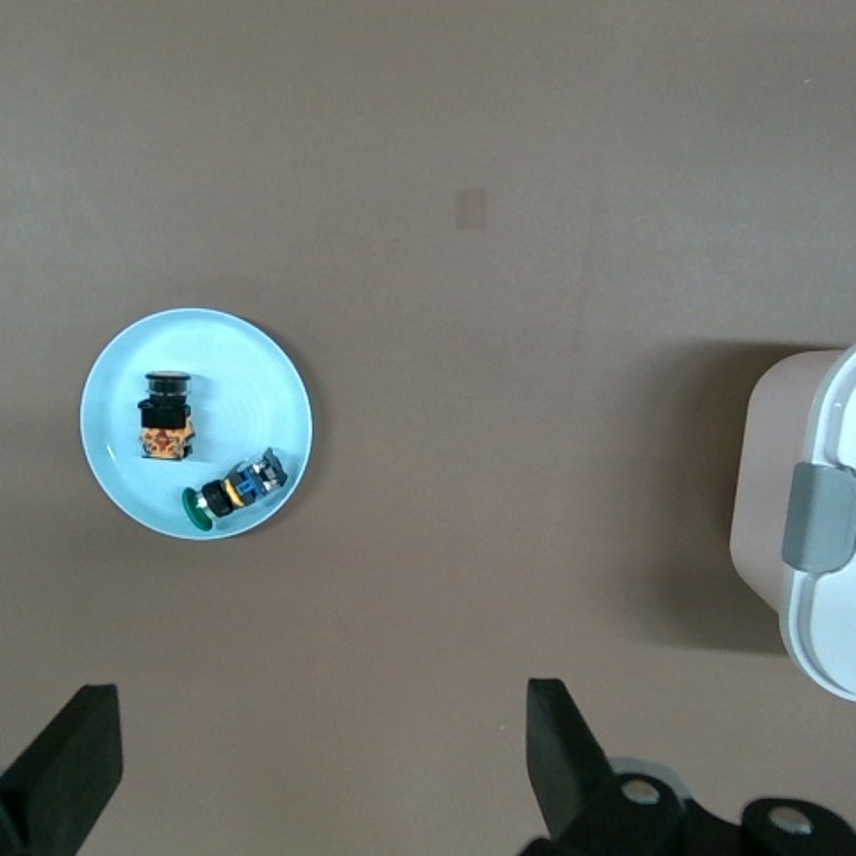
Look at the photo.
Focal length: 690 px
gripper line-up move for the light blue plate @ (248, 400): left by 88 mm, up by 56 mm
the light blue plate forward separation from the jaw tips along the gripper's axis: 396 mm
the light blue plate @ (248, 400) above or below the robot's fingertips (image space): above
